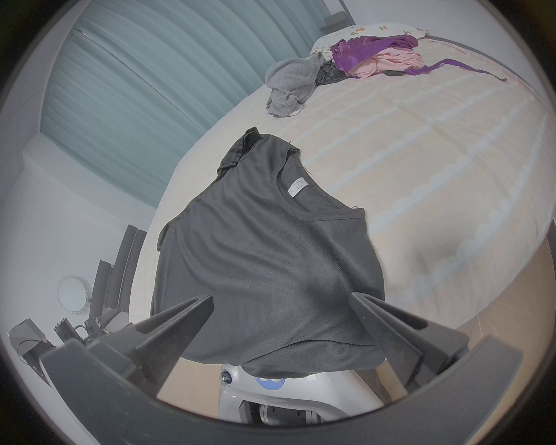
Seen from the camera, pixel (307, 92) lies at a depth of 35.4 cm.
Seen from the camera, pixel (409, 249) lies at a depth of 11.2 cm.
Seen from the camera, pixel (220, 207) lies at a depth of 32.5 cm.
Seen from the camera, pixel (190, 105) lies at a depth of 111.1 cm.
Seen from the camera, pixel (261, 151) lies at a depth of 32.4 cm.
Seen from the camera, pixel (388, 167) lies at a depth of 15.5 cm.
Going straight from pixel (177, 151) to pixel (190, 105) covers 57.8 cm.
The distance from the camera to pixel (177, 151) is 146.9 cm.
